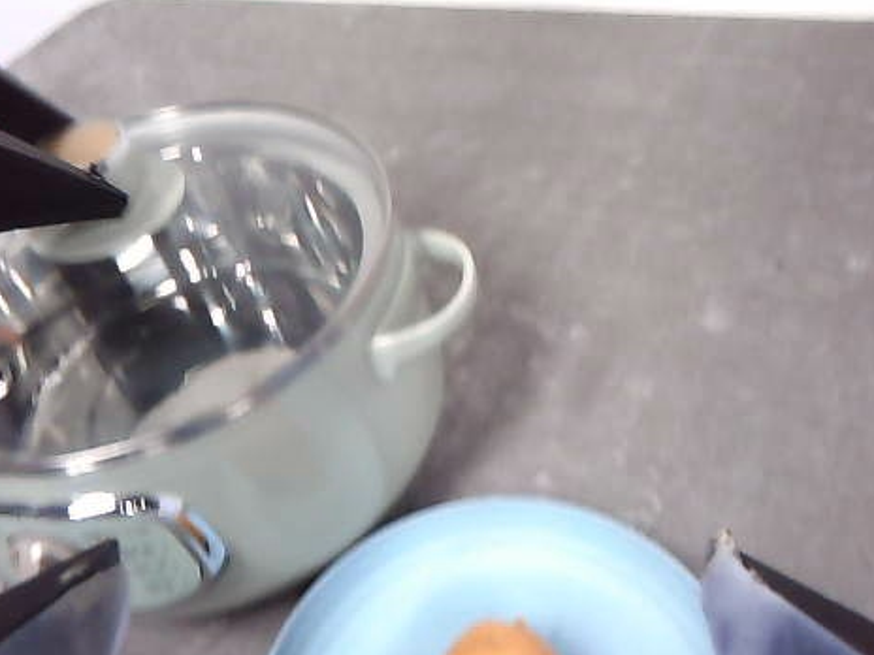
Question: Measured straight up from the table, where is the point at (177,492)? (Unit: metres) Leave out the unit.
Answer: 0.112

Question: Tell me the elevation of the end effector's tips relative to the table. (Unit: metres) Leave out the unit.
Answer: 0.240

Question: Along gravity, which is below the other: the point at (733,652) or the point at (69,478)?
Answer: point at (69,478)

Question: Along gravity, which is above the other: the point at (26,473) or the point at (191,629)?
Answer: point at (26,473)

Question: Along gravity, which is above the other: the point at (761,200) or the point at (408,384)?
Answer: point at (408,384)

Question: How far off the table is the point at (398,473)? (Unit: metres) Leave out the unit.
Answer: 0.039

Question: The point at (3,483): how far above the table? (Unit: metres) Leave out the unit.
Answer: 0.129

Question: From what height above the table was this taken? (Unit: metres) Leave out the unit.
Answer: 0.355

